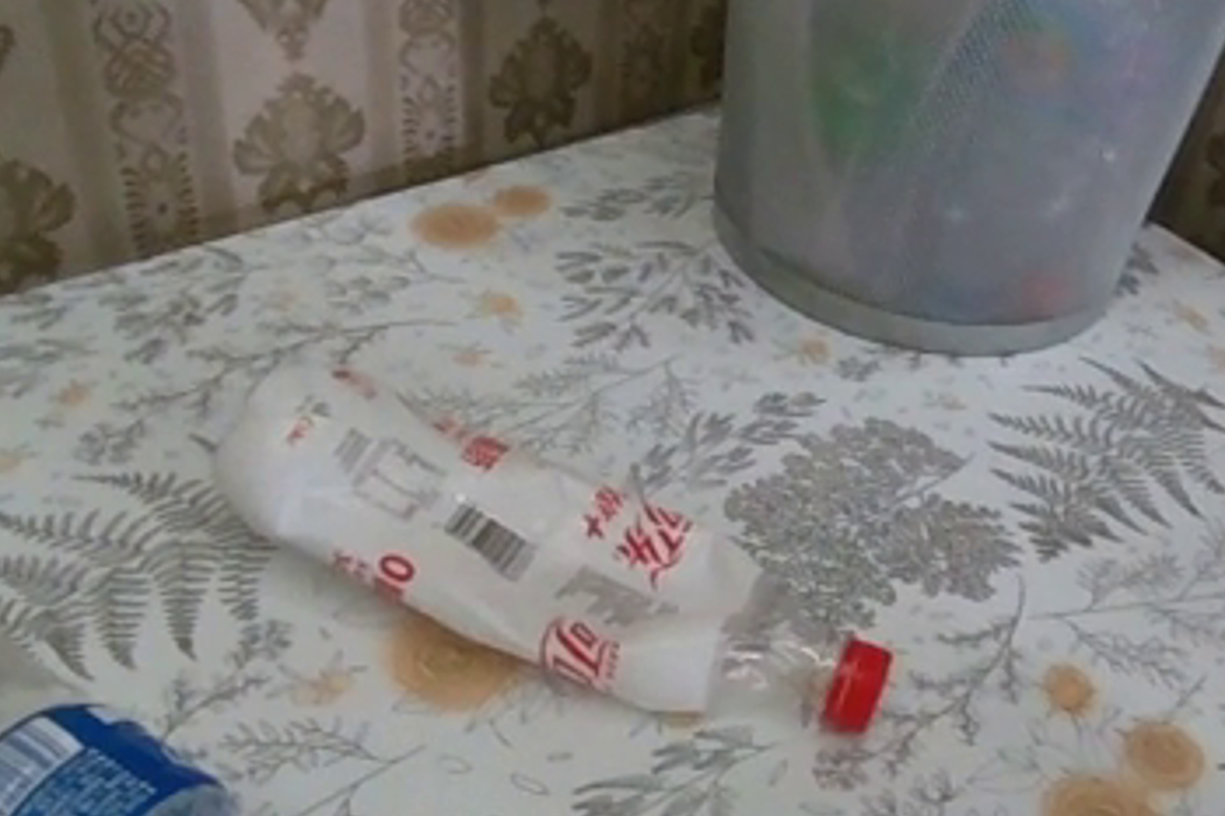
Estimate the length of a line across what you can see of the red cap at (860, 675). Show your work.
Physical size ≈ 3.0 cm
Opposite edges: (841, 733), (871, 643)
Size in pixels = √((871 − 841)² + (733 − 643)²) = 95 px
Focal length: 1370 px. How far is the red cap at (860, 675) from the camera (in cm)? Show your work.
Distance from the camera = focal length × physical size / size in pixels = 1370 × 3.0 / 95 = 43.3 cm
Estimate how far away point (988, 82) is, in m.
0.541
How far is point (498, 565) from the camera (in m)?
0.455
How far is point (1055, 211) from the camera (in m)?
0.595
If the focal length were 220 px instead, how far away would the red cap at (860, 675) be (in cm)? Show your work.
Distance from the camera = focal length × physical size / size in pixels = 220 × 3.0 / 95 = 6.9 cm
